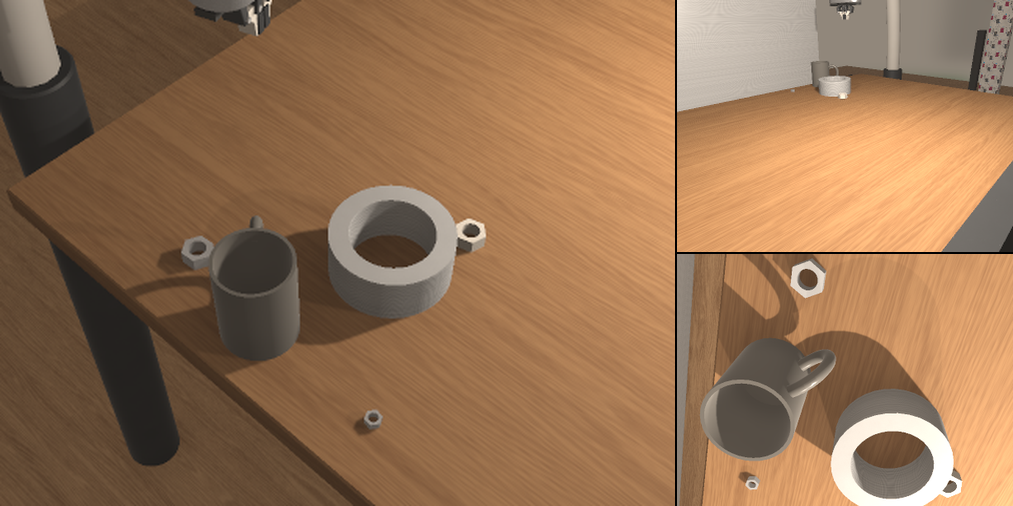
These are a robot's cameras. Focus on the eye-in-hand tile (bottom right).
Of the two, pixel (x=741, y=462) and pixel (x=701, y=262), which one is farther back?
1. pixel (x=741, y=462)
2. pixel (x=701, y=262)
2.
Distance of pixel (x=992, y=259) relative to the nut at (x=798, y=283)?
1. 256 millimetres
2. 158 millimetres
2.
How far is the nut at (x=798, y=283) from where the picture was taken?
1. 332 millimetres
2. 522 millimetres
1.
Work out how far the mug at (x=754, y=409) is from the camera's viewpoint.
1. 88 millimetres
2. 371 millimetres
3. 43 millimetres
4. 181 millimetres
2.
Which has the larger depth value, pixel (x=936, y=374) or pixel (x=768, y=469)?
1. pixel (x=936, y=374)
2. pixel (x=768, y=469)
2.
